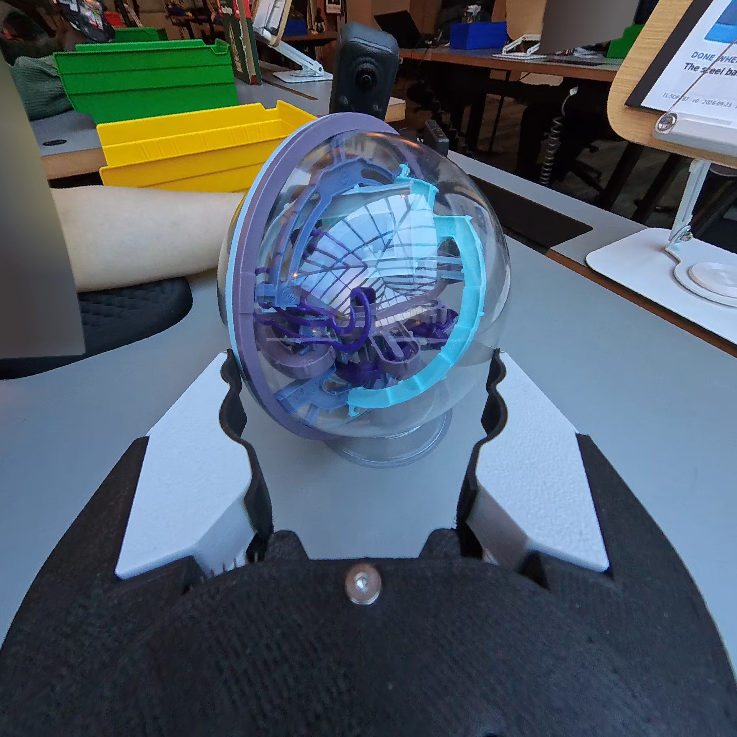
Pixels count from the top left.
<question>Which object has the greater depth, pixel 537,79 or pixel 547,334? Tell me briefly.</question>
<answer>I'd go with pixel 537,79.</answer>
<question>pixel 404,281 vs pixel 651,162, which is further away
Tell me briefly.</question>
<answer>I think pixel 651,162.</answer>
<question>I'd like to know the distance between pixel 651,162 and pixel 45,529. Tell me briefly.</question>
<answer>Just about 4031 mm.</answer>
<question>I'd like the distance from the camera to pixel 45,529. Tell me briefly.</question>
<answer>196 mm or so.</answer>
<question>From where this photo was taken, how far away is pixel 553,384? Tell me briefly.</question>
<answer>Close to 259 mm.</answer>
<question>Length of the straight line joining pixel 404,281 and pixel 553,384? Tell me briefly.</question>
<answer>About 203 mm, straight-line.</answer>
